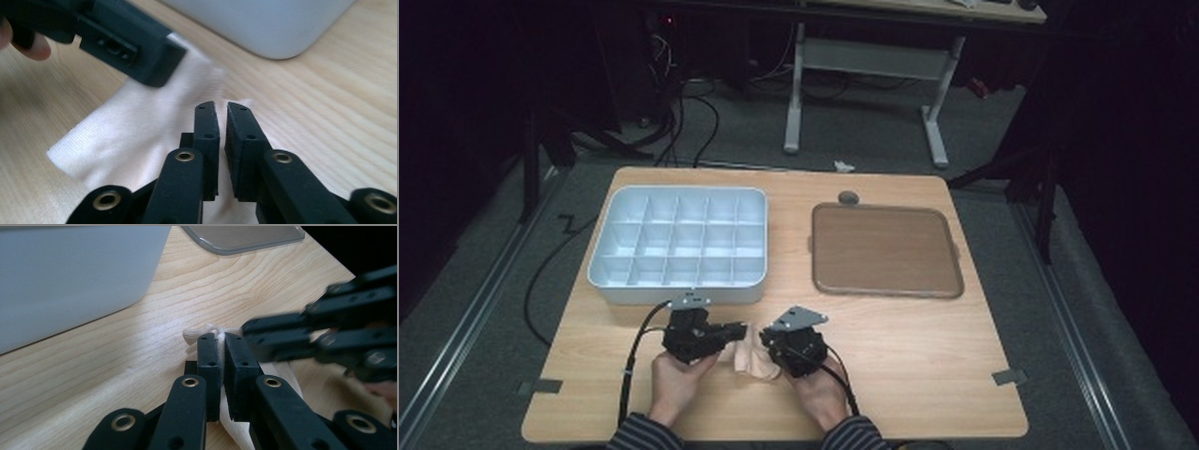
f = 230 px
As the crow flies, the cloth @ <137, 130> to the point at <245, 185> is 2.3 in.
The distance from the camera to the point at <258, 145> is 2.7 in.
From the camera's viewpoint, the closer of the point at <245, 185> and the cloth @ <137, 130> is the point at <245, 185>.
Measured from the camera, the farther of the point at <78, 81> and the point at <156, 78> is the point at <78, 81>.
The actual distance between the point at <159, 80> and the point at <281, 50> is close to 3.7 in.
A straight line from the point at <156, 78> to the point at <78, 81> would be 3.8 in long.
